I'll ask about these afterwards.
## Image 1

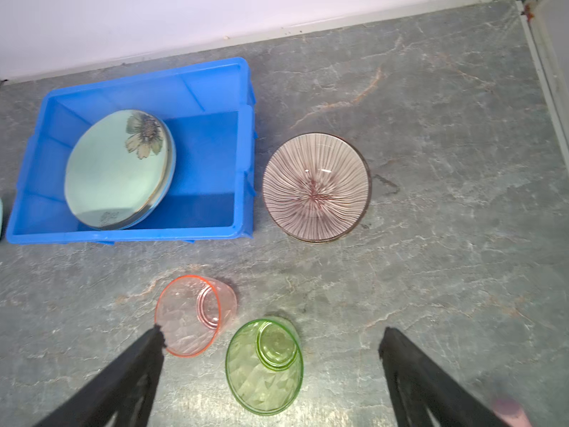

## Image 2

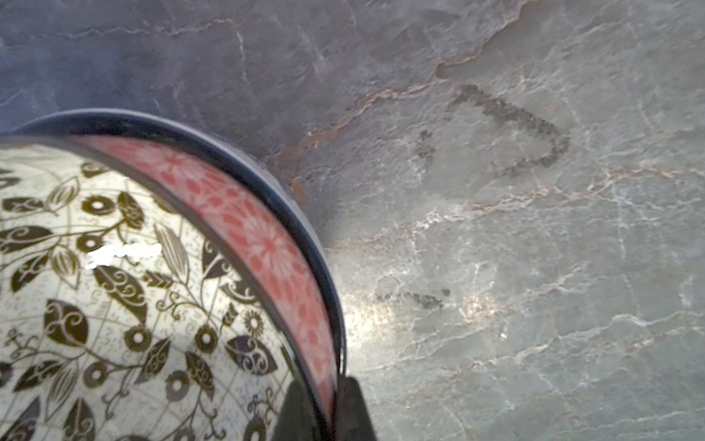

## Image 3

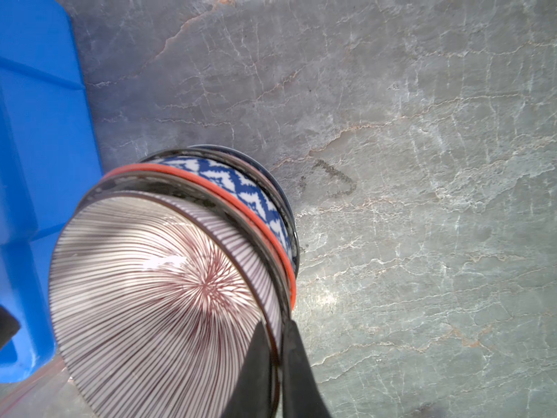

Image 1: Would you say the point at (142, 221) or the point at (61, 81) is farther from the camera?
The point at (61, 81).

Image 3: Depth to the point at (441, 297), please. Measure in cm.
About 22.8 cm.

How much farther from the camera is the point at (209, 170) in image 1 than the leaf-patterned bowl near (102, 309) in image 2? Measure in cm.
26.8 cm.

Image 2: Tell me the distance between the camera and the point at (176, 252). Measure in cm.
About 14.1 cm.

